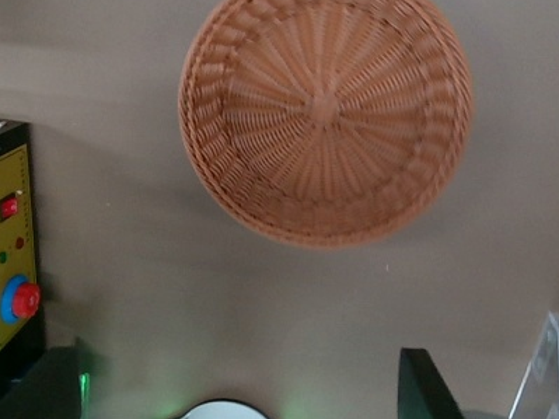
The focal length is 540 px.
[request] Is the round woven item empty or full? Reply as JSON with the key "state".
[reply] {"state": "empty"}
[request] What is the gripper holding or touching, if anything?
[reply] The gripper does not appear to be holding or touching anything.
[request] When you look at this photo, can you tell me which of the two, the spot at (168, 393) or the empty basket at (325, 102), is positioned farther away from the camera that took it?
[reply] The spot at (168, 393) is the farther one.
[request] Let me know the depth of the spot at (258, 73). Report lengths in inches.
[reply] 22.8 inches.
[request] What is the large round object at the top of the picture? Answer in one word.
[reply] Basket
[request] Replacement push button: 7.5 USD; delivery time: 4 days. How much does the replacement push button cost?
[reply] The replacement push button costs 7.5 USD.
